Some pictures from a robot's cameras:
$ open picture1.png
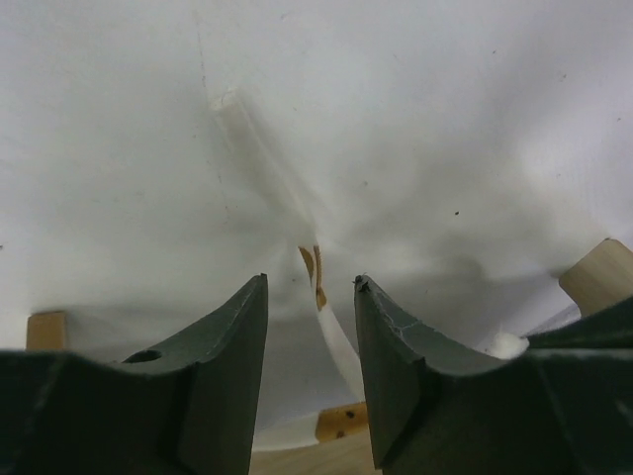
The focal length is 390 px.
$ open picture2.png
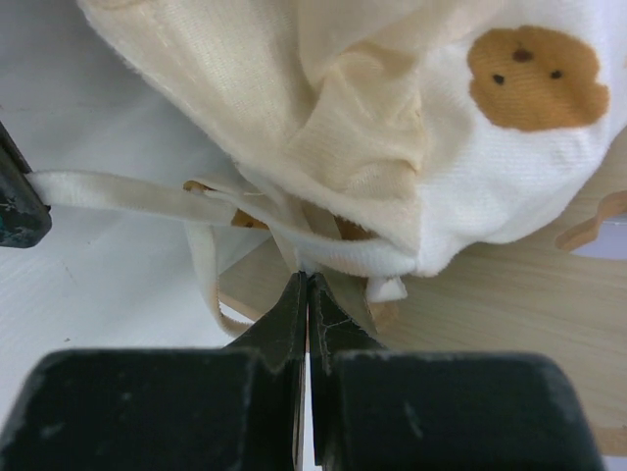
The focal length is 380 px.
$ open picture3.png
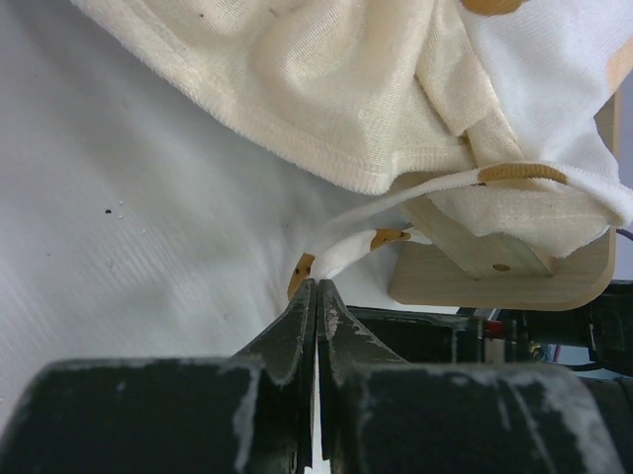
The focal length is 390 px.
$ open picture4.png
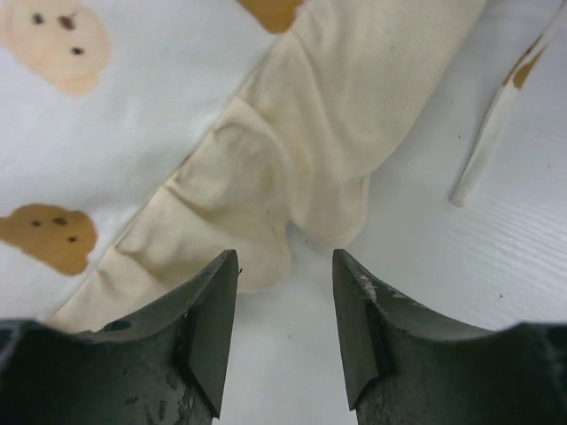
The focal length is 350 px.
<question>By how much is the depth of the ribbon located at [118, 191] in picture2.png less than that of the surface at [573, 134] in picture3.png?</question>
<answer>0.036 m</answer>
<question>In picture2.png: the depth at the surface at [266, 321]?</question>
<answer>0.096 m</answer>
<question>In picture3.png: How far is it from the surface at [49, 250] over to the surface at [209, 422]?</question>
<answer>0.175 m</answer>
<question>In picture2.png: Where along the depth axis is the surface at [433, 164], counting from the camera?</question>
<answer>0.099 m</answer>
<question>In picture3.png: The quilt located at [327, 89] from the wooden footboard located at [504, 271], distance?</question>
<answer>0.176 m</answer>
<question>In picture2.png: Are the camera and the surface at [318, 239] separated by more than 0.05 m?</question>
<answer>Yes</answer>
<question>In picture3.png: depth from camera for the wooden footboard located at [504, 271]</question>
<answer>0.238 m</answer>
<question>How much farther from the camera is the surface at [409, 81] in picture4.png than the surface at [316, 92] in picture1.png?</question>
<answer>0.025 m</answer>
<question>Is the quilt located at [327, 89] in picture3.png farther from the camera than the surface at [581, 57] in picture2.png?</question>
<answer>Yes</answer>
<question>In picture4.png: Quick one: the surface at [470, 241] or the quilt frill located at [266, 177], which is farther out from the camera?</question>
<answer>The surface at [470, 241]</answer>
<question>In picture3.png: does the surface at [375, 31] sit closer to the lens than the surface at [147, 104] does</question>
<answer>Yes</answer>
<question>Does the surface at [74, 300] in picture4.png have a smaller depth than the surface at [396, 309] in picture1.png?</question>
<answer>No</answer>
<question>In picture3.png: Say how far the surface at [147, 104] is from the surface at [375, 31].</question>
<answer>0.134 m</answer>
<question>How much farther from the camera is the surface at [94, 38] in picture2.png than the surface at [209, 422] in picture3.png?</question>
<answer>0.142 m</answer>
